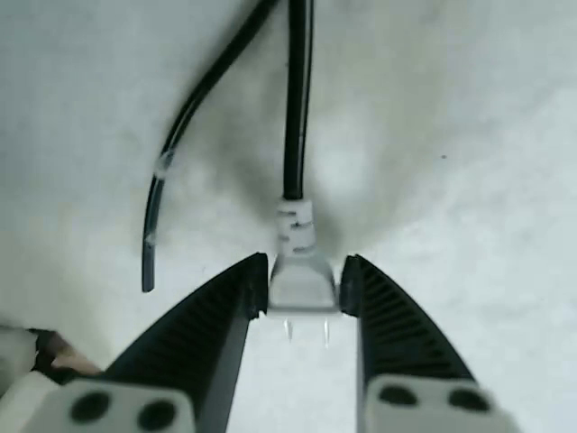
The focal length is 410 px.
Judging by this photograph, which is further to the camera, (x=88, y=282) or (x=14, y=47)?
(x=88, y=282)

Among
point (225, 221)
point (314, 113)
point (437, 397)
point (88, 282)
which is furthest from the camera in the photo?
point (88, 282)

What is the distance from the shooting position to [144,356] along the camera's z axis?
0.290ft

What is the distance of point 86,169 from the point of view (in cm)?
13.1

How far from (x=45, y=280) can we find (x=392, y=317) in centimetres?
13.7

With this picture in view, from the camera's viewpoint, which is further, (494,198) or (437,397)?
(494,198)

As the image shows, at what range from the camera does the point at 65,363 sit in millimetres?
192

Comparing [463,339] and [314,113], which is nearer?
[314,113]

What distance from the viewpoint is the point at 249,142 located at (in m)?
0.12

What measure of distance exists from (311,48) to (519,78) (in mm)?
49

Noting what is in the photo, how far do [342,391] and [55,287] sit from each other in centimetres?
12.3

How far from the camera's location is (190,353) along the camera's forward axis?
0.09 metres

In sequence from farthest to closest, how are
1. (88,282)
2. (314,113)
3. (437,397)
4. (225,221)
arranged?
(88,282)
(225,221)
(314,113)
(437,397)

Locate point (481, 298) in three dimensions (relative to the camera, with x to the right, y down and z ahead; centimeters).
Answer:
(6.4, 2.8, 13.2)

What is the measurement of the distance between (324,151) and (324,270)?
3.5 centimetres

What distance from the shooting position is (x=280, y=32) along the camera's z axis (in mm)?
99

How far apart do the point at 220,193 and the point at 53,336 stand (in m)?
0.12

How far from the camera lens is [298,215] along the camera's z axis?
11.4 centimetres

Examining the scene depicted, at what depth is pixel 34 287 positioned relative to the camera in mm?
167

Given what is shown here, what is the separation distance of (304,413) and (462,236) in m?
0.11

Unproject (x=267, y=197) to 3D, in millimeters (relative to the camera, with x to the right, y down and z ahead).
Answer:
(-5, -4, 125)

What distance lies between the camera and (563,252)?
0.12 m

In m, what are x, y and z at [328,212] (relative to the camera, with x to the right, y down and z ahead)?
(0.014, 0.000, 0.124)
